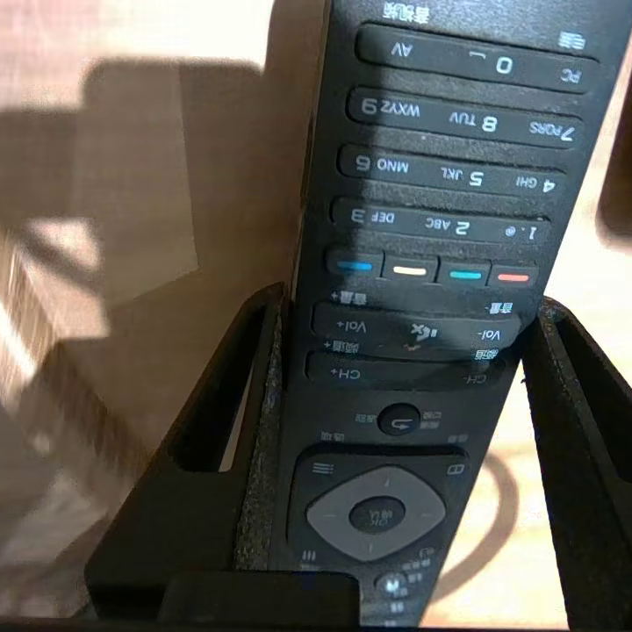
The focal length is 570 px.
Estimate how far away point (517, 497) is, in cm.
20.4
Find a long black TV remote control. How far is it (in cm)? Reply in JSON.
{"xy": [465, 84], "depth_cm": 8.7}
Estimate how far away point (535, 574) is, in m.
0.212
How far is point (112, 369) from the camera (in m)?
0.160
